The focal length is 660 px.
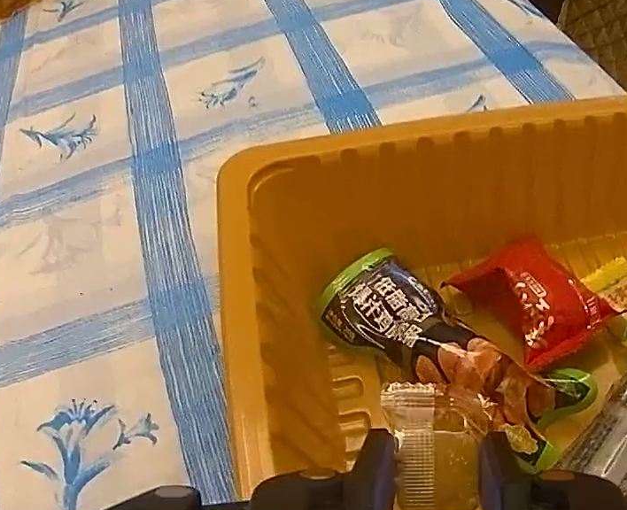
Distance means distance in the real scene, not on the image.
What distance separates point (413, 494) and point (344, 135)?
0.577 ft

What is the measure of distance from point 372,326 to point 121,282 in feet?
0.444

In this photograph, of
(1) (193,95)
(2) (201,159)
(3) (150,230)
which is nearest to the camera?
(3) (150,230)

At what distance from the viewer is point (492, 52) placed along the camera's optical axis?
41.4cm

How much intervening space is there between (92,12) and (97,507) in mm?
438

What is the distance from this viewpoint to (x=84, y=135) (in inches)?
16.25

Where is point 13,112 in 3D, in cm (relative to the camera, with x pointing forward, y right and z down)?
(44.8, -22.5, -10.4)

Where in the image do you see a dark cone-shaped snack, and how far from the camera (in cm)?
(382, 312), 26.9 cm

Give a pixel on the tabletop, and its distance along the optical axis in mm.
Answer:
[15,186], 390 mm

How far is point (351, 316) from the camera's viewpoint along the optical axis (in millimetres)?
272

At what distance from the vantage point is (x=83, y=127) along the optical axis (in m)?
0.420

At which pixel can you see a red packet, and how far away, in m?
[541, 299], 0.247 m

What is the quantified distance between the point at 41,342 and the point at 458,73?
29.1 cm

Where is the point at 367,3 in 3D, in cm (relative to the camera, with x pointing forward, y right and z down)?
(47.3, 3.5, -19.0)

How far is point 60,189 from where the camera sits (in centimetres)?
38.0

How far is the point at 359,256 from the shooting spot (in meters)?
0.296

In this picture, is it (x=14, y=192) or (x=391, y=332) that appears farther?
(x=14, y=192)

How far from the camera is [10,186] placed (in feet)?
1.283

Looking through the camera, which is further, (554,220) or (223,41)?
(223,41)

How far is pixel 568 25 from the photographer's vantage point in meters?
0.944
